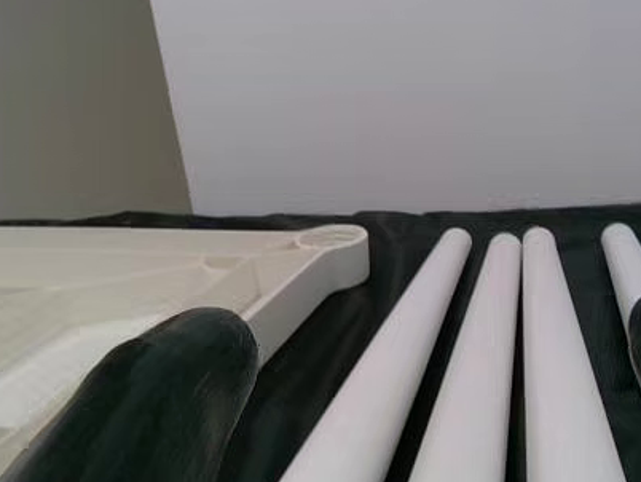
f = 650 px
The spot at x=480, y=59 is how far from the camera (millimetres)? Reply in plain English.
That's 523 mm.
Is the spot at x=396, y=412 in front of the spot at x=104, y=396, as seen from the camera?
No.
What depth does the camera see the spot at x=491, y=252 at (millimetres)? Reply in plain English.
About 448 mm from the camera.
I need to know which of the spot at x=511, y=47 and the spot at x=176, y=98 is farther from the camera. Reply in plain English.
It's the spot at x=176, y=98.
